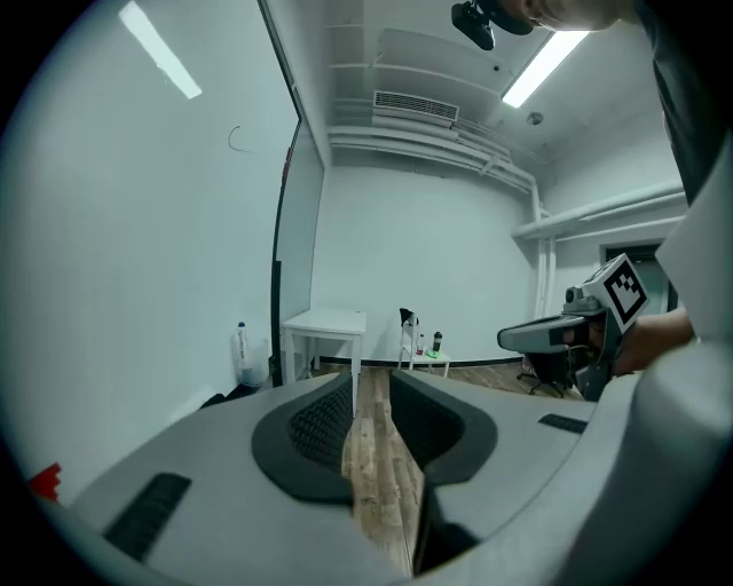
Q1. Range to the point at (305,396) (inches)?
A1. ~2.9 inches

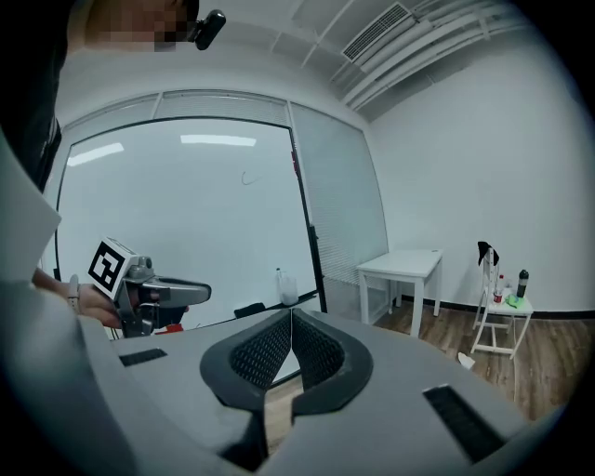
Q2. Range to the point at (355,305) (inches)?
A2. ~49.3 inches

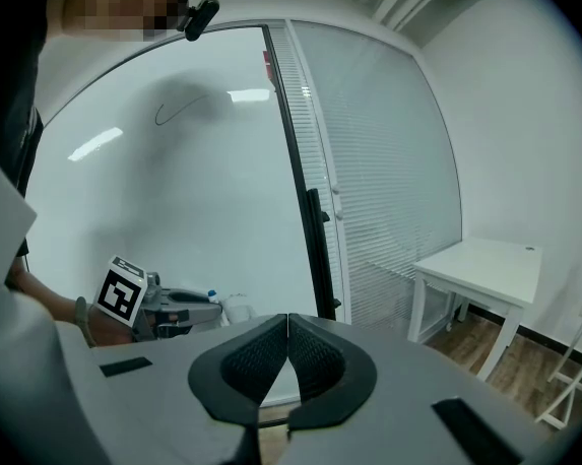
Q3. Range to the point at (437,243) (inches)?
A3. ~29.4 inches

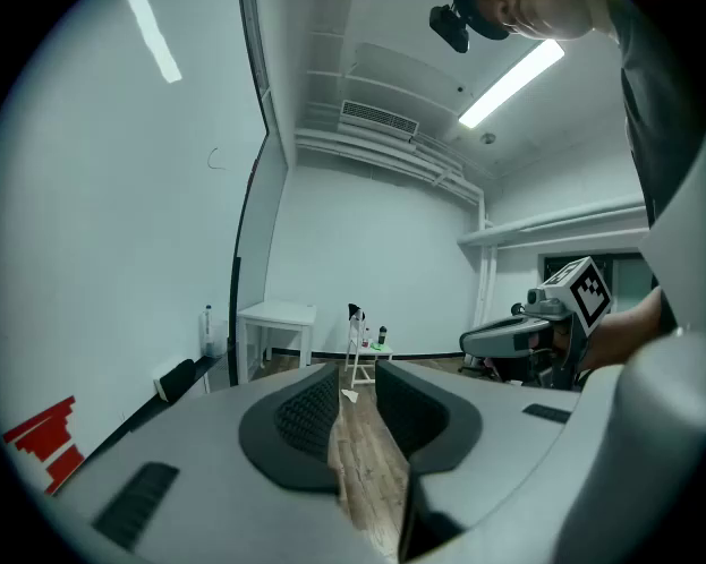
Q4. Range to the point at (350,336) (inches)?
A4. ~79.1 inches

